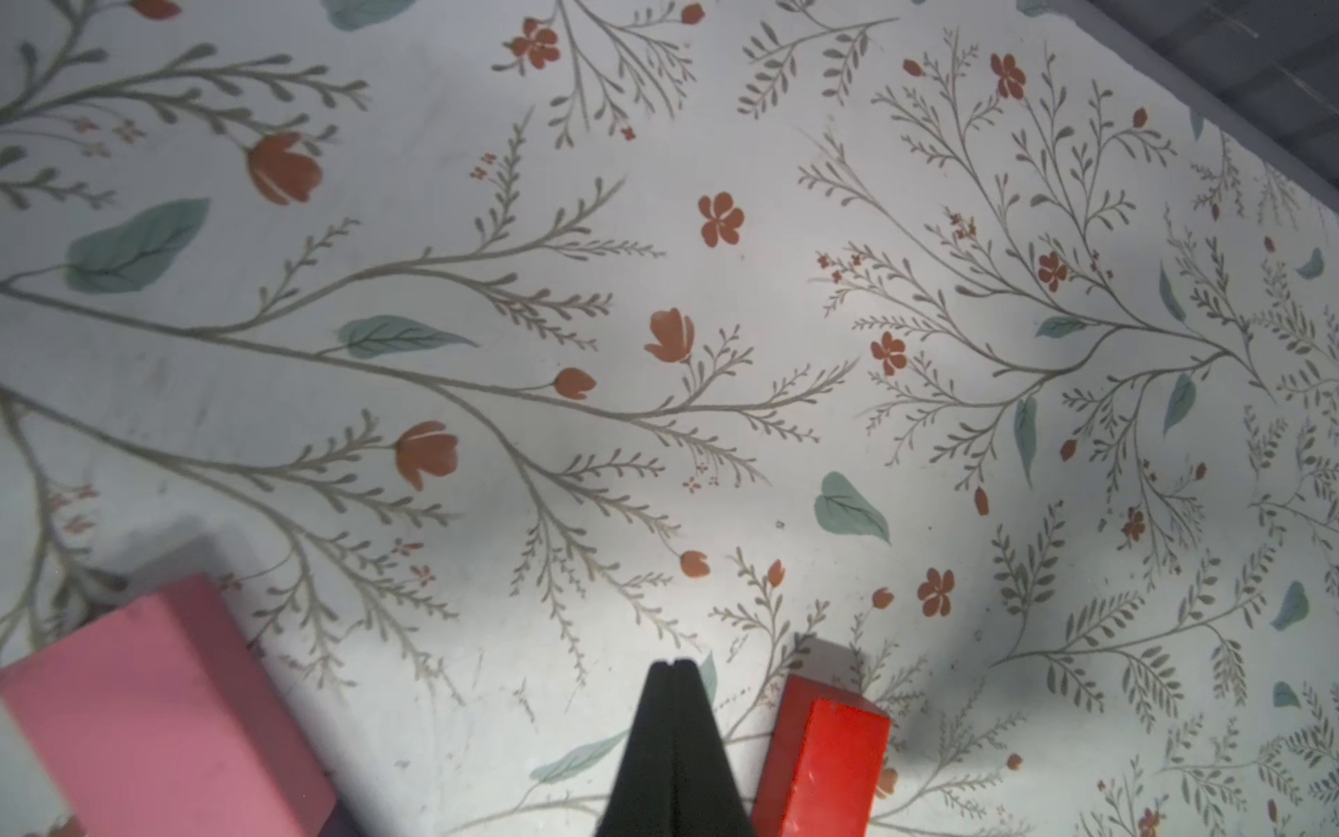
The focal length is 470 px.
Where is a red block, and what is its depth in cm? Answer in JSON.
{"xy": [830, 736], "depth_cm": 13.3}
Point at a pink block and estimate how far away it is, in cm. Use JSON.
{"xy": [150, 716], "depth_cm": 9.2}
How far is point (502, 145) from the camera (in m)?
0.131
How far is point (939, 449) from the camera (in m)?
0.170
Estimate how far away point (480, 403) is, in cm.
12.6
